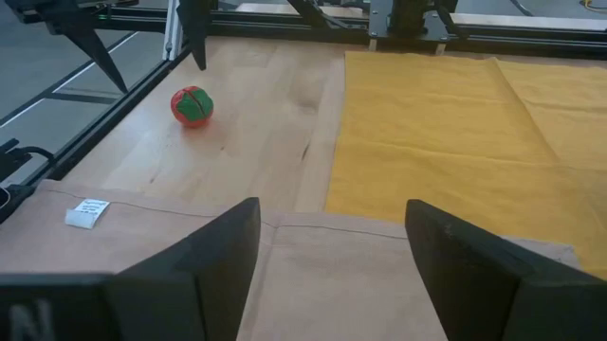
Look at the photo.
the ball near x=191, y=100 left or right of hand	Left
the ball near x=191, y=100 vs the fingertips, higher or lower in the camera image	Higher
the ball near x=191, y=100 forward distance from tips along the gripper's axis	23.7 cm
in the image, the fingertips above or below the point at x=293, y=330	Above
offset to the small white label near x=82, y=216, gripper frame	Left by 19.7 cm / down by 7.4 cm / forward by 13.3 cm
